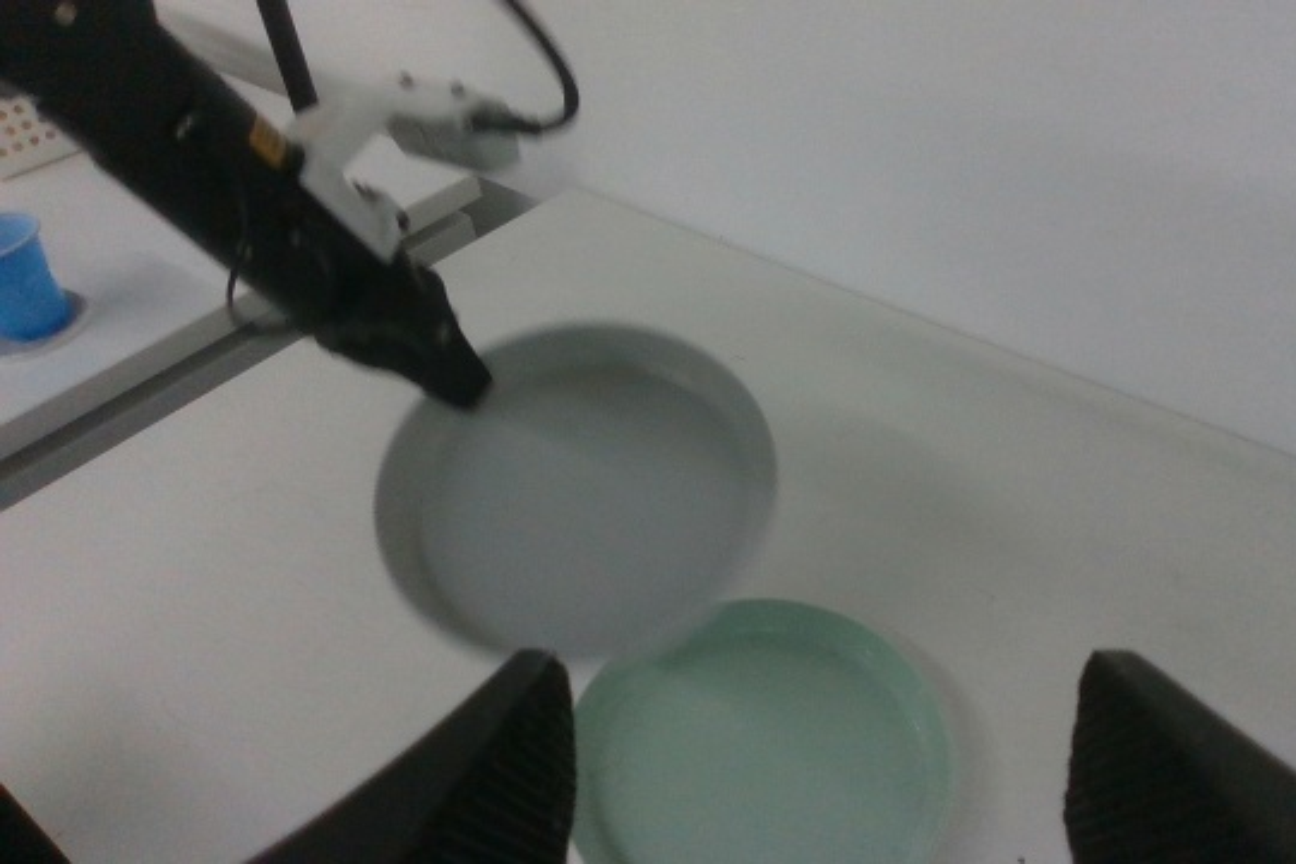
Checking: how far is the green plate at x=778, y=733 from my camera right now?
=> Roughly 52.9 centimeters from the viewpoint.
